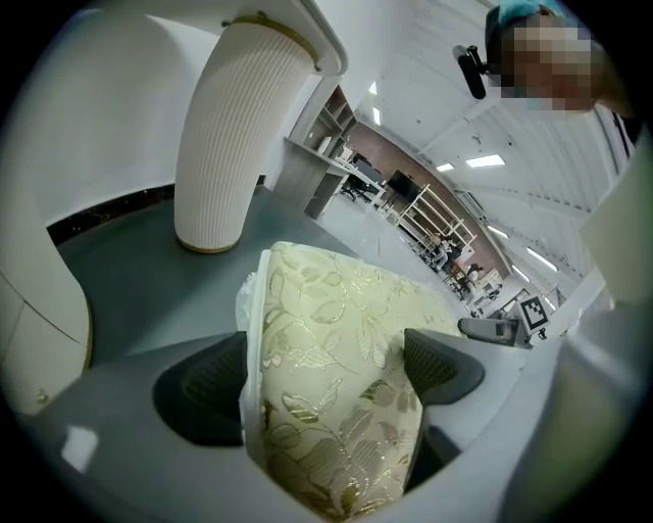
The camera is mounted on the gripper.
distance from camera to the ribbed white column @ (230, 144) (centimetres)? 30.2 cm
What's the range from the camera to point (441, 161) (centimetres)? 384.2 cm
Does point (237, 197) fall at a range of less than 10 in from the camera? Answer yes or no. no
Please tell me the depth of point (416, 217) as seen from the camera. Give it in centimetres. 519.5 cm
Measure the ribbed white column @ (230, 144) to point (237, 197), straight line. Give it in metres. 0.174 m
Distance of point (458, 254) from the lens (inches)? 188.2 in
